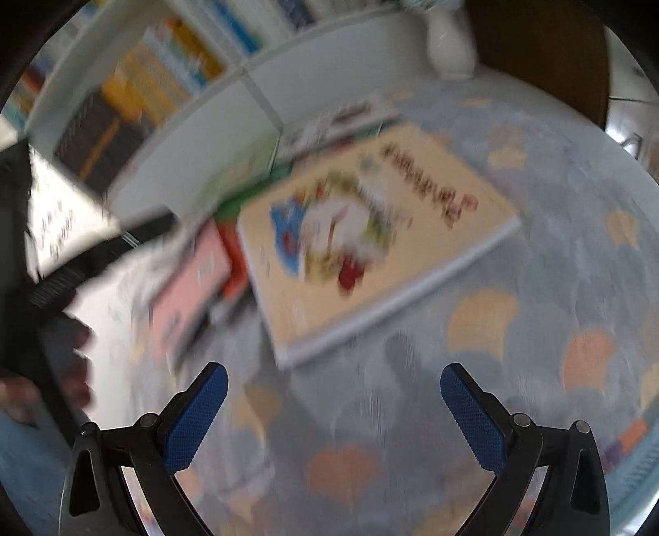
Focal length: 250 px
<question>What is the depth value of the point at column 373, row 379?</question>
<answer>Roughly 159 mm.</answer>
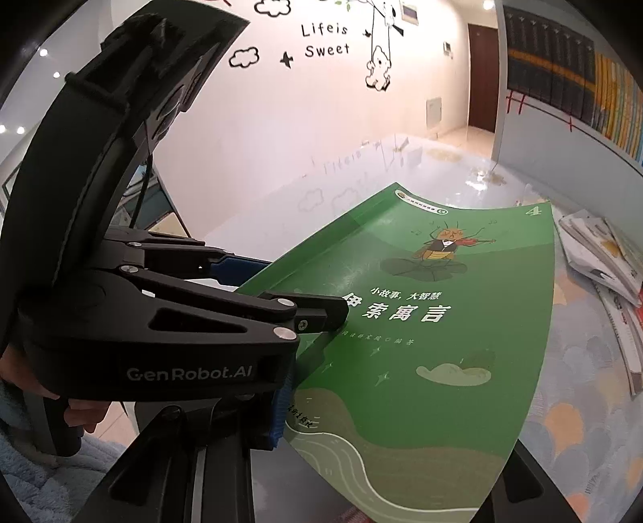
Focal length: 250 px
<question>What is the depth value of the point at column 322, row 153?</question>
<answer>Roughly 1453 mm.</answer>
